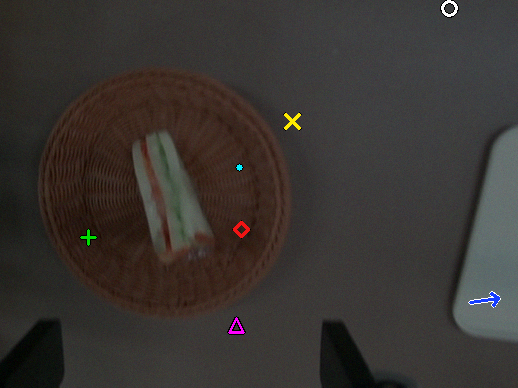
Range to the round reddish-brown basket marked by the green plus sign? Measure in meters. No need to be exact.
0.54 m
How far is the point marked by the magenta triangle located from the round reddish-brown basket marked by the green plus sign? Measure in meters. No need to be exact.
0.23 m
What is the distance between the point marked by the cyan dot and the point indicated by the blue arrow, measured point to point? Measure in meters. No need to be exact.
0.36 m
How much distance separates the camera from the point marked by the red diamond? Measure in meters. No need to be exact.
0.54 m
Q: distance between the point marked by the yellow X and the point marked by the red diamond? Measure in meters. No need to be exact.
0.14 m
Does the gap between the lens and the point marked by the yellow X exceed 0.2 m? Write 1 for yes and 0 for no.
1
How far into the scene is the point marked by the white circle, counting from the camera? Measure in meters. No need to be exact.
0.49 m
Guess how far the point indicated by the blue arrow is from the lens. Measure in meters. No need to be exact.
0.57 m
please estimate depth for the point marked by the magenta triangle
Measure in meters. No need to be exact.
0.59 m
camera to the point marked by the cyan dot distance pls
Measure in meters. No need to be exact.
0.52 m
